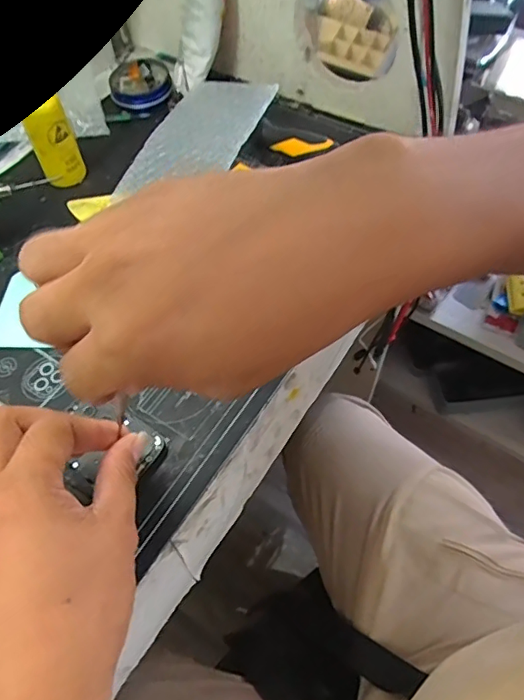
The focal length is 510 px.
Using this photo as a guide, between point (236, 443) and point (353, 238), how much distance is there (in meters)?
0.197

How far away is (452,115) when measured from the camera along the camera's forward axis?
441 millimetres

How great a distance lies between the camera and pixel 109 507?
24.4cm

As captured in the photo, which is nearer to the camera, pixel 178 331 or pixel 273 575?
pixel 178 331

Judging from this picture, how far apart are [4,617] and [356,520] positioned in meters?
0.388

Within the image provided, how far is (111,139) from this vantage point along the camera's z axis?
1.604 feet

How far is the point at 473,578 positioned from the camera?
1.483ft

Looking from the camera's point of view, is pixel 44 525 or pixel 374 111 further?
pixel 374 111

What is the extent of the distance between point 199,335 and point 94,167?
0.371m

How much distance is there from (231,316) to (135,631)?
30.3cm

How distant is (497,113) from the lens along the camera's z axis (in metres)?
0.768

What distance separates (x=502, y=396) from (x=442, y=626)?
738 millimetres

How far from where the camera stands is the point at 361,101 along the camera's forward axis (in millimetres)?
478

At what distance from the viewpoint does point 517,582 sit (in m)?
0.447

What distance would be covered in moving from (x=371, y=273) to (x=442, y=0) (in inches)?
12.68

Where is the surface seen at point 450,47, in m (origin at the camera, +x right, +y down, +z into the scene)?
(0.146, -0.234, 0.396)

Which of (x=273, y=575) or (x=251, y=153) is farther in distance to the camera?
(x=273, y=575)

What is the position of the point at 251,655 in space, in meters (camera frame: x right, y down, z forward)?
(-0.012, 0.339, 0.569)

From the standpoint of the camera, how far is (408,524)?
1.620 feet

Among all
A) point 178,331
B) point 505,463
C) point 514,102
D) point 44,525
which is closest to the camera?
point 178,331

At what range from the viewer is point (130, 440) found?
28.5 centimetres

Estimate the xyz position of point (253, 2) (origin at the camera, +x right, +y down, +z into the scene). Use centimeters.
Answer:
(-0.7, -31.2, 46.1)

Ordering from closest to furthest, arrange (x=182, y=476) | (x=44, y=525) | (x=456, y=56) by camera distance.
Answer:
(x=44, y=525)
(x=182, y=476)
(x=456, y=56)
